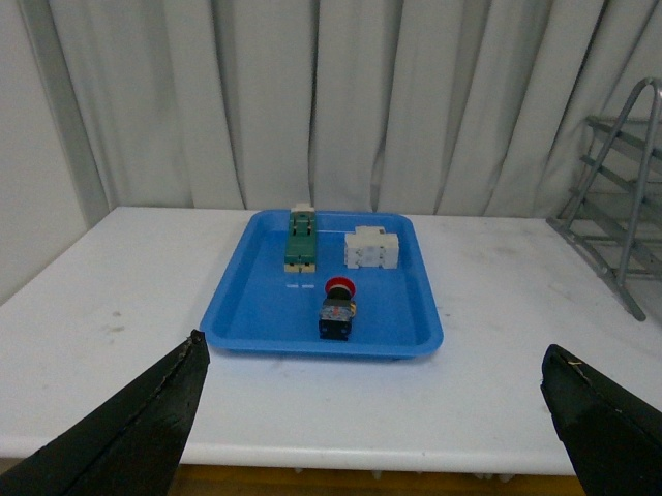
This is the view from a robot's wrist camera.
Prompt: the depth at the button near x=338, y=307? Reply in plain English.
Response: Looks like 0.482 m.

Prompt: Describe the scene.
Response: A blue tray sits on a white table, holding a green block-like part, a white block-like part and a small black part with a red round top. A pale curtain hangs behind the table, and a grey metal rack stands at the right. Two dark gripper fingers reach in from the bottom corners.

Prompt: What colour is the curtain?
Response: The curtain is a pale grey or off-white.

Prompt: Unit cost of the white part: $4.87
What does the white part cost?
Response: $4.87

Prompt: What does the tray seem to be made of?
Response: The tray seems to be made of plastic.

